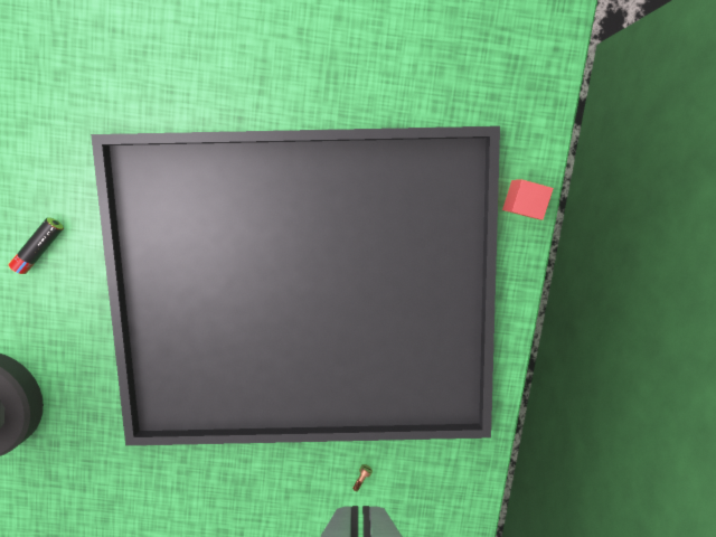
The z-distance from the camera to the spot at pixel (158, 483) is 42.9 cm.
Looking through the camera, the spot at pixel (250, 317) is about 40.0 cm away.
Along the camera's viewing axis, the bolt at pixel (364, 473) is 41.6 cm out.
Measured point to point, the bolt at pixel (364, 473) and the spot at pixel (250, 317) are 16.8 cm apart.
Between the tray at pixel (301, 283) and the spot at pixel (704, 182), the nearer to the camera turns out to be the tray at pixel (301, 283).
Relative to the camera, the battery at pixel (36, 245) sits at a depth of 37.8 cm.
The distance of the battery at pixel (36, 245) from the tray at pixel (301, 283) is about 21.0 cm.
